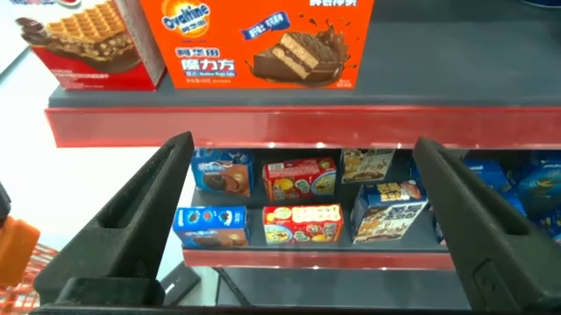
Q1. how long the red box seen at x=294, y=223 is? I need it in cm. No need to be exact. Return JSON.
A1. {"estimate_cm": 16}

